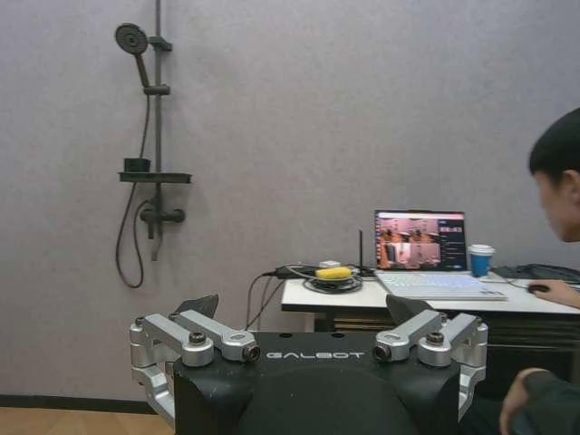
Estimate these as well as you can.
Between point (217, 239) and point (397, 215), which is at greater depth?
point (217, 239)
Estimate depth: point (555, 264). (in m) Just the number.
1.2
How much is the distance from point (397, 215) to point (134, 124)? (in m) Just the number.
1.1
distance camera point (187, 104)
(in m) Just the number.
1.2
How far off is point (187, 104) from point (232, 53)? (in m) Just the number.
0.3
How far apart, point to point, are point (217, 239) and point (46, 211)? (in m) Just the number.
0.7
